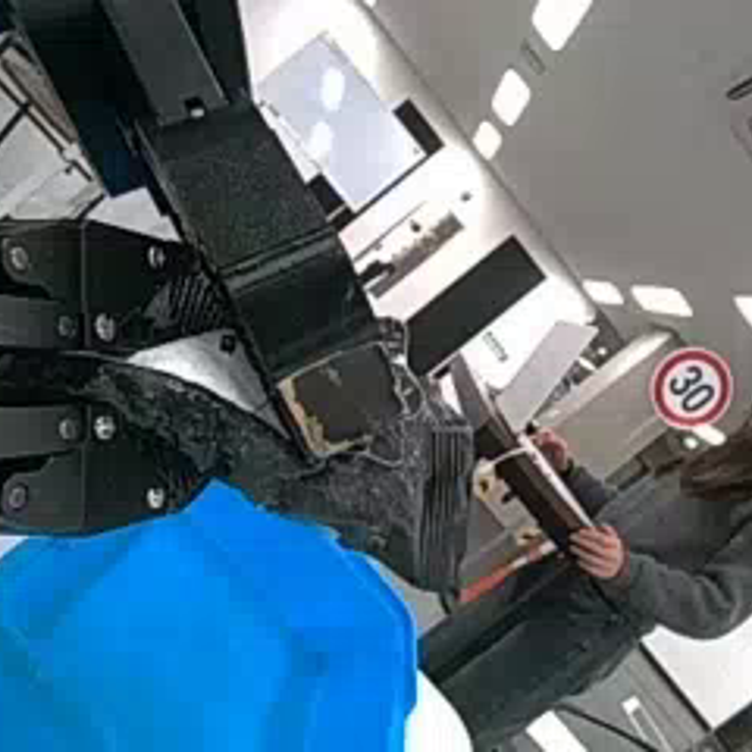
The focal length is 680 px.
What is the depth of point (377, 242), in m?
7.18
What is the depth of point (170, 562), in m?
0.47
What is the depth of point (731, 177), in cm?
377.7
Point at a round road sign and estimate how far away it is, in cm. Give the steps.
Pixel: (690, 386)
Opposite edges: (653, 388), (731, 388)
Size in the image = 731 - 653 = 78 px
True size ≈ 42.0 cm
Distance = focal length · true size / size in the image = 680 · 42.0 / 78 = 366.2 cm
